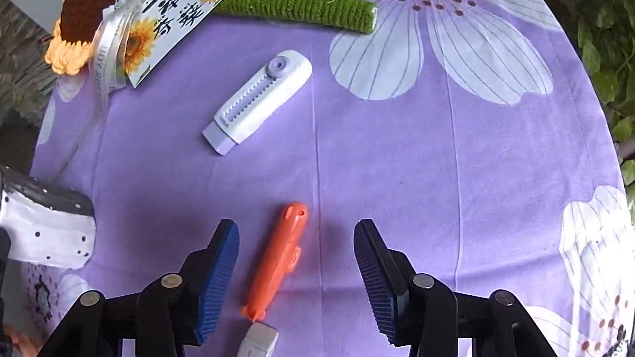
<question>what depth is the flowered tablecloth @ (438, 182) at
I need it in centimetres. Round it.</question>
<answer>14 centimetres</answer>
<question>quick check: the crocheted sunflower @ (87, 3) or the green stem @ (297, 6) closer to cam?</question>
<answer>the green stem</answer>
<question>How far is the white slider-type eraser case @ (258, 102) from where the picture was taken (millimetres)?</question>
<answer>168 millimetres</answer>
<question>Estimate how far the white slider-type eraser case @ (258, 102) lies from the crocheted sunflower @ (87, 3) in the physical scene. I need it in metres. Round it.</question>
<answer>0.25 metres</answer>
